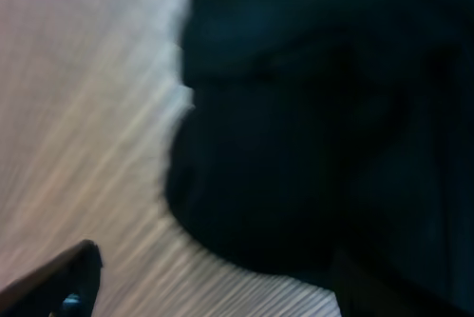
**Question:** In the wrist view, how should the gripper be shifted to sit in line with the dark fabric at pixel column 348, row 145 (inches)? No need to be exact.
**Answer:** Right: 2 in and up: 1 in

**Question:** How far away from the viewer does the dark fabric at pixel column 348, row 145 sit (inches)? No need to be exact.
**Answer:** 4 in

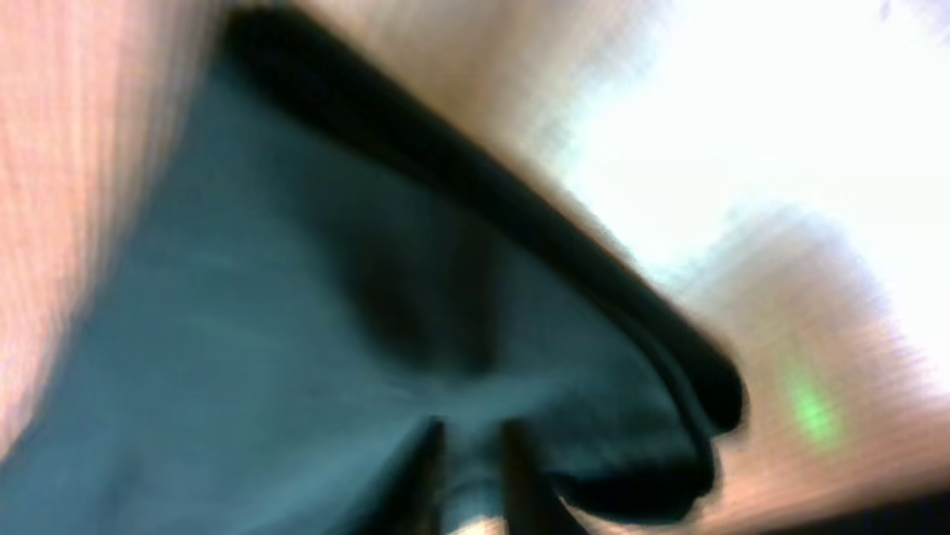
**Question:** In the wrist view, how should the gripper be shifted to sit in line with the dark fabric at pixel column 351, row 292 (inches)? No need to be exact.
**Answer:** Left: 1 in and up: 1 in

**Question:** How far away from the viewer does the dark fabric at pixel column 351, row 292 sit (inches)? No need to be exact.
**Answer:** 4 in

